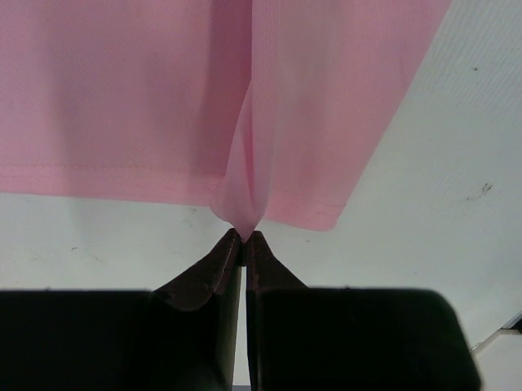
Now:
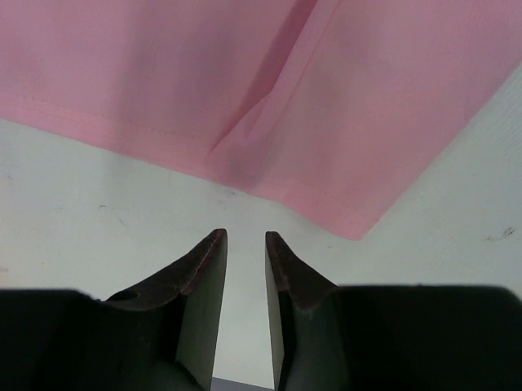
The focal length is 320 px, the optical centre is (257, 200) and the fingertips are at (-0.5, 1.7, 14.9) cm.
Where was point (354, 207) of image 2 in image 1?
[317, 198]
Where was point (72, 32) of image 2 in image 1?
out of view
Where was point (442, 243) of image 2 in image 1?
[420, 213]
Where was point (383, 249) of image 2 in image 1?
[359, 232]
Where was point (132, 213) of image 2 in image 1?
[105, 249]
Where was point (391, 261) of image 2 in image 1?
[371, 242]
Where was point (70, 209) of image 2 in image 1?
[45, 258]
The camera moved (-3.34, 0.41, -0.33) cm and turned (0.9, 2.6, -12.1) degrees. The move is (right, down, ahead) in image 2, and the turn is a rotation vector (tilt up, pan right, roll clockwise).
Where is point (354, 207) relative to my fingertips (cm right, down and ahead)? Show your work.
Same point in image 1: (317, 198)
Lens distortion: small
Without the rotation = (317, 198) rotated by (-0.9, -2.6, 12.1) degrees = (301, 214)
Parallax in x = 301 - 354 = -53 px
Pixels from centre = 301 - 257 = 44 px
Depth = (focal length × move right - pixels from centre × move ahead) / parallax = (320 × (-3.34) - 44 × (-0.33)) / (-53) = (-1068.8 - (-14.52)) / (-53) = -1054.28 / (-53) = 19.9 cm
Right of the camera = (x - centre x) × depth / focal length = (354 - 257) × 19.9 / 320 = 6.0 cm
Down from the camera = (y - centre y) × depth / focal length = (207 - 200) × 19.9 / 320 = 0.4 cm
From the fingertips = (right, down, depth) - fingertips = (6.0, 0.4, 19.9) - (-0.5, 1.7, 14.9) = (6.5, -1.3, 5.0) cm
Between the fingers? no
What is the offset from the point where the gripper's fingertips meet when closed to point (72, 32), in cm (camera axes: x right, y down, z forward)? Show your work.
Same point in image 1: out of view, so can't triangulate
Depth ≈ 14.2 cm
Right of the camera ≈ -8.3 cm
Down from the camera ≈ -7.6 cm
From the fingertips = (right, down, depth) - fingertips = (-8.3, -7.6, 14.2) - (-0.5, 1.7, 14.9) = (-7.8, -9.3, -0.7) cm
Between the fingers? no
